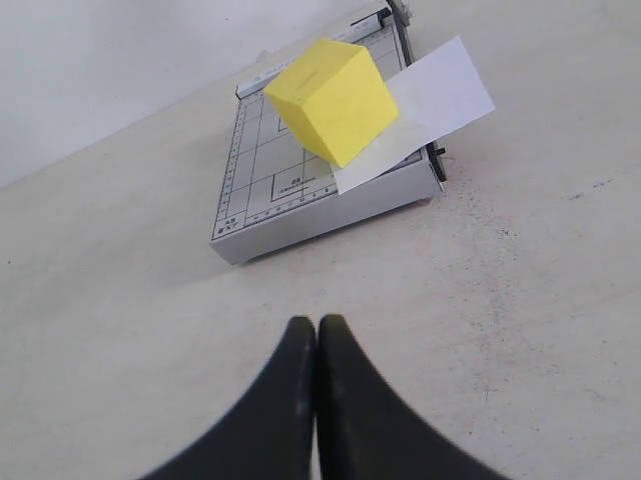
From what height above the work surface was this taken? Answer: 251 mm
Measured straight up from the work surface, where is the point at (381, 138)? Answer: 43 mm
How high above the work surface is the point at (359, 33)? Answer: 43 mm
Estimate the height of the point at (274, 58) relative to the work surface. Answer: 0 mm
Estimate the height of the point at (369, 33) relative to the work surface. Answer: 39 mm
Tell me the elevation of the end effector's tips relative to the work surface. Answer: 156 mm
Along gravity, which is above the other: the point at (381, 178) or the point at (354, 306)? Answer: The point at (381, 178)
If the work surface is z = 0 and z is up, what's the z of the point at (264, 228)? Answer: 32 mm
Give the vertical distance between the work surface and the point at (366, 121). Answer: 56 mm
